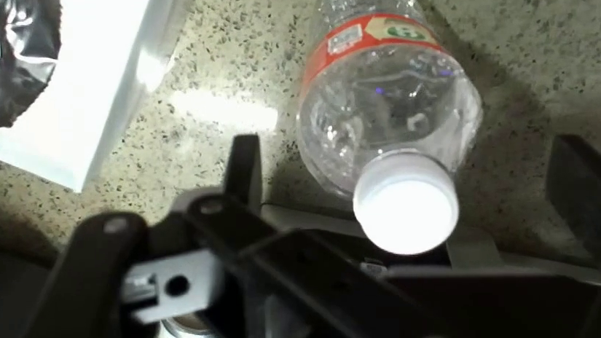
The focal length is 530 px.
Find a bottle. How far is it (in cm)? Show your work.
Position in the image: (388, 116)
Edge pixels: (300, 92), (475, 133)
Size in the image = sqrt((475 - 300)^2 + (133 - 92)^2) = 180 px
Physical size ≈ 7.0 cm
Distance from the camera = focal length * physical size / size in the image = 530 * 7.0 / 180 = 20.6 cm
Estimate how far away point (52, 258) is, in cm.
42.3
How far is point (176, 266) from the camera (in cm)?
11.3
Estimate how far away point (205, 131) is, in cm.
37.7
